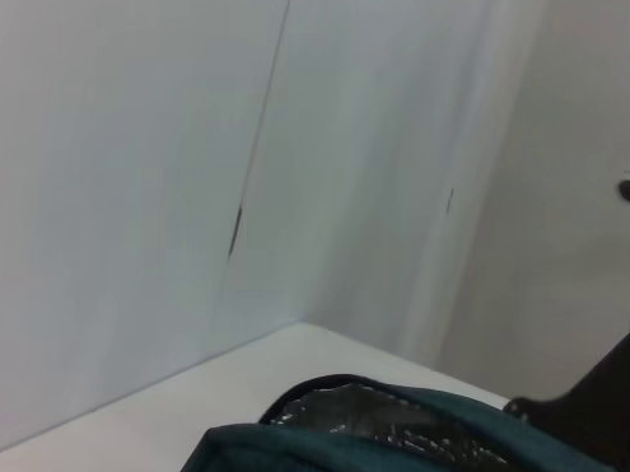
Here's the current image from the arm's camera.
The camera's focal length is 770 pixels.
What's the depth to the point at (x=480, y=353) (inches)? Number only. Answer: 65.9
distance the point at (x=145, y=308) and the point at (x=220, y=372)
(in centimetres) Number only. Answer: 14.3
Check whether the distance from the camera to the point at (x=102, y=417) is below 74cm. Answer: Yep
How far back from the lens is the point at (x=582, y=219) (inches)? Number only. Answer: 61.7
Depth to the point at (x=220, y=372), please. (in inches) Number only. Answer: 26.9
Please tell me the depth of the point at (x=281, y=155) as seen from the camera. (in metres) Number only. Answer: 0.681
